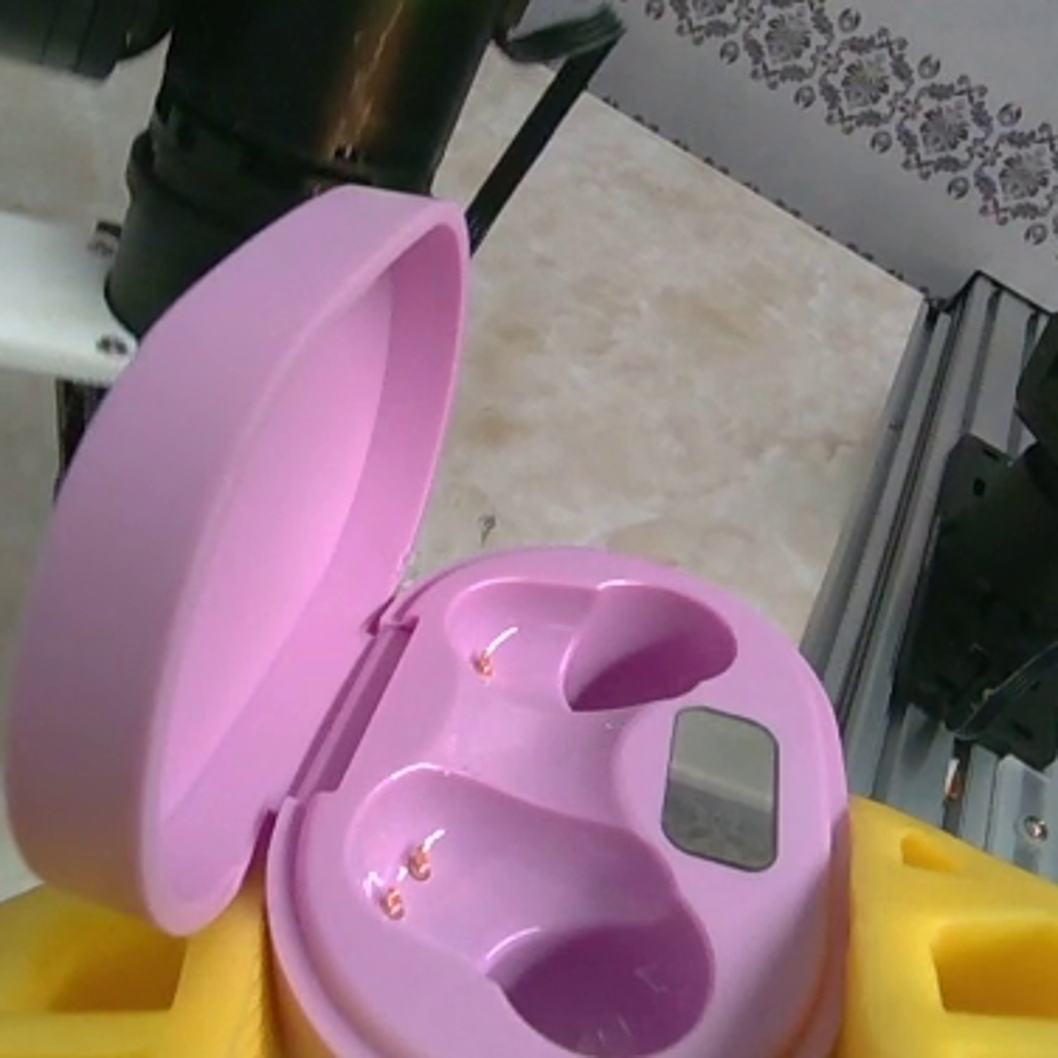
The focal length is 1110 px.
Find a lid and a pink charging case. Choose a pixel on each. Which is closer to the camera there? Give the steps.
Lid: at (122, 752), depth ~ 5.2 cm
Pink charging case: at (533, 794), depth ~ 7.9 cm
Depths: 5.2 < 7.9
Closer to the camera: lid
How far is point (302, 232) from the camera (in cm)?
7.1
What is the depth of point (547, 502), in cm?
44.4
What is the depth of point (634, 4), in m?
0.759
